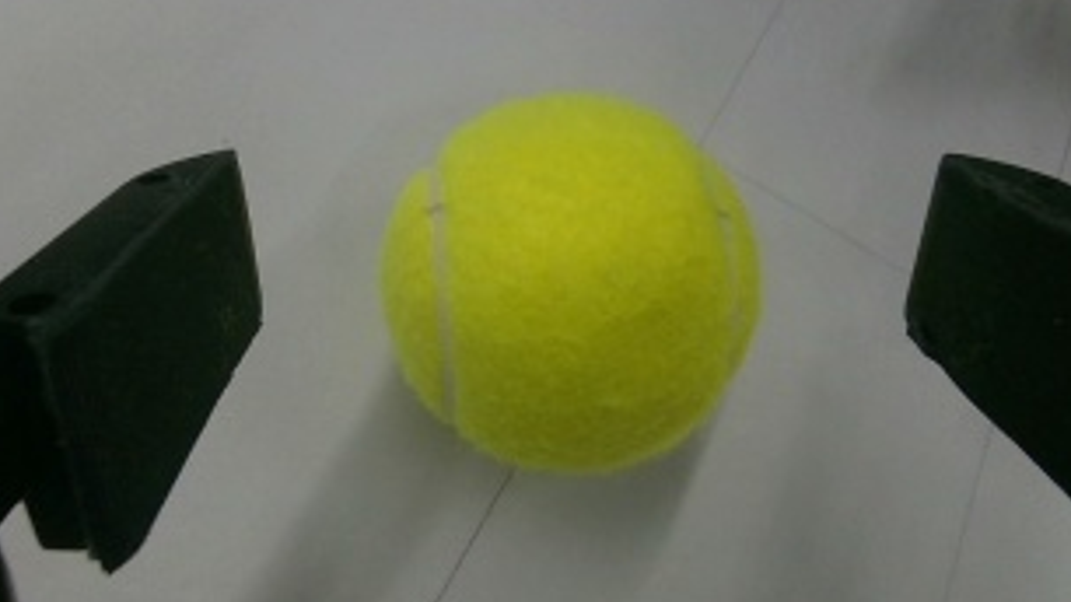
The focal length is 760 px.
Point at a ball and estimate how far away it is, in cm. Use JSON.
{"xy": [575, 285], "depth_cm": 10.7}
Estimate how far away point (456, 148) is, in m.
0.123
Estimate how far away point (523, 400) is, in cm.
11.2
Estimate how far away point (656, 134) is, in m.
0.121
